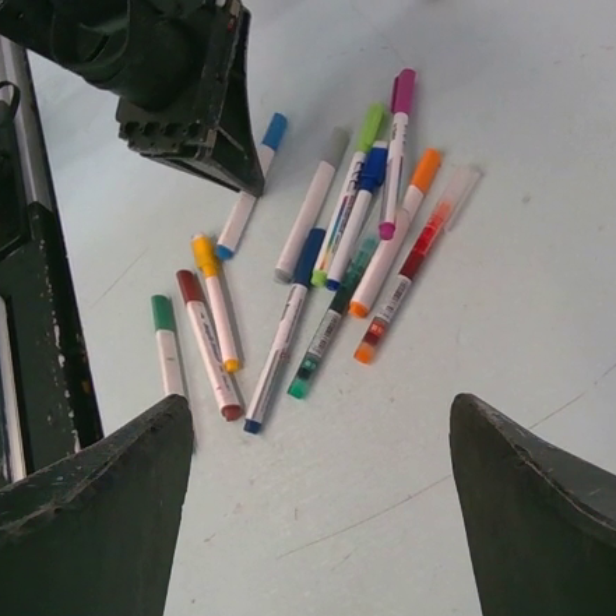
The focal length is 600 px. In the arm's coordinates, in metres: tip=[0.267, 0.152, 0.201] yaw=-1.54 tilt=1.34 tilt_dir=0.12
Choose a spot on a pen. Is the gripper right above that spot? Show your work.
Pen: pixel (467, 175)
Spot straight below the gripper: (457, 516)
Gap right in the image ≈ 0.029 m
Gap up in the image ≈ 0.204 m
Image right, in the arm's axes = (cos(yaw), sin(yaw)) = (cos(-1.54), sin(-1.54)) = (0.031, -1.000)
Image up, in the arm's axes = (-sin(yaw), cos(yaw)) = (1.000, 0.031)
Move = gap right × image right + gap up × image up = 0.029 × (0.031, -1.000) + 0.204 × (1.000, 0.031) = (0.205, -0.023) m
Goal = tip + move = (0.267, 0.152) + (0.205, -0.023) = (0.472, 0.129) m
Distance to move = √(0.205² + (-0.023)²) = 0.206 m
Lined up (within 0.02 m)? 0.206 ≥ 0.02, so no
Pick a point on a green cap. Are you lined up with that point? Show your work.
Green cap: pixel (372, 122)
Spot straight below the gripper: (457, 516)
Gap right in the image ≈ -0.028 m
Gap up in the image ≈ 0.264 m
Image right, in the arm's axes = (cos(yaw), sin(yaw)) = (cos(-1.54), sin(-1.54)) = (0.031, -1.000)
Image up, in the arm's axes = (-sin(yaw), cos(yaw)) = (1.000, 0.031)
Move = gap right × image right + gap up × image up = -0.028 × (0.031, -1.000) + 0.264 × (1.000, 0.031) = (0.263, 0.036) m
Goal = tip + move = (0.267, 0.152) + (0.263, 0.036) = (0.530, 0.188) m
Distance to move = √(0.263² + 0.036²) = 0.265 m
Lined up (within 0.02 m)? 0.265 ≥ 0.02, so no
